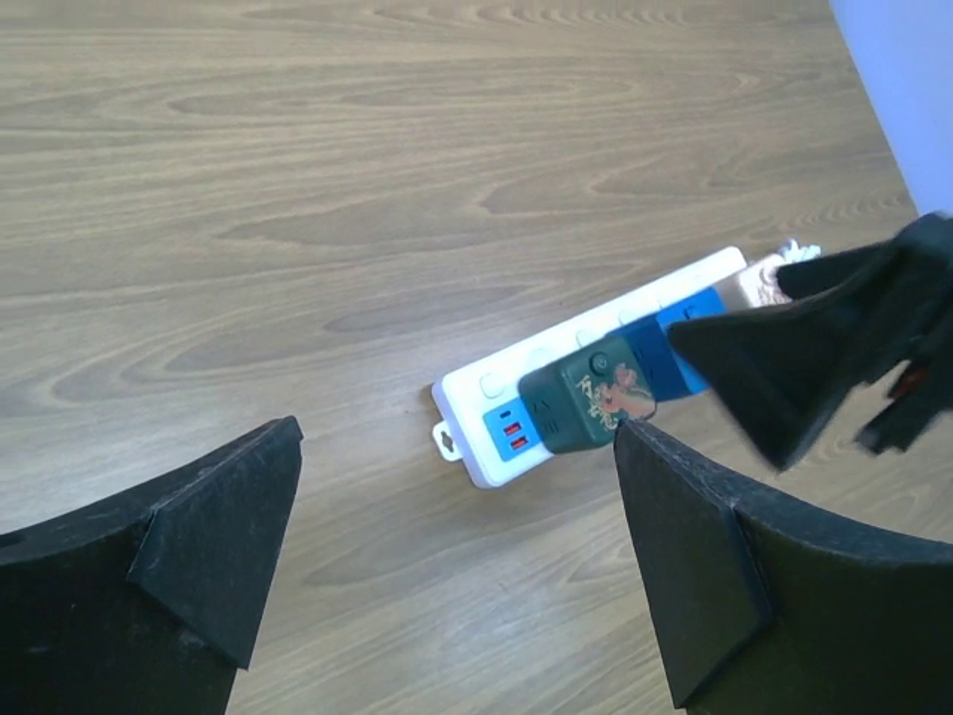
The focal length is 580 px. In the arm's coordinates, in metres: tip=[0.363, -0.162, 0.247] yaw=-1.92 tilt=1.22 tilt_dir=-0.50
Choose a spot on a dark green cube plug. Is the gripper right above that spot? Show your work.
Dark green cube plug: pixel (577, 398)
Where the gripper would land: (334, 499)
Gap right in the image ≈ 0.121 m
Gap up in the image ≈ 0.053 m
Image right, in the arm's axes = (cos(yaw), sin(yaw)) = (cos(-1.92), sin(-1.92)) = (-0.342, -0.940)
Image up, in the arm's axes = (-sin(yaw), cos(yaw)) = (0.940, -0.342)
Move = gap right * image right + gap up * image up = 0.121 * (-0.342, -0.940) + 0.053 * (0.940, -0.342) = (0.008, -0.132) m
Target = tip + move = (0.363, -0.162) + (0.008, -0.132) = (0.371, -0.294) m
Length of the move = sqrt(0.008^2 + (-0.132)^2) = 0.132 m
Lined up (within 0.02 m)? 0.132 >= 0.02, so no
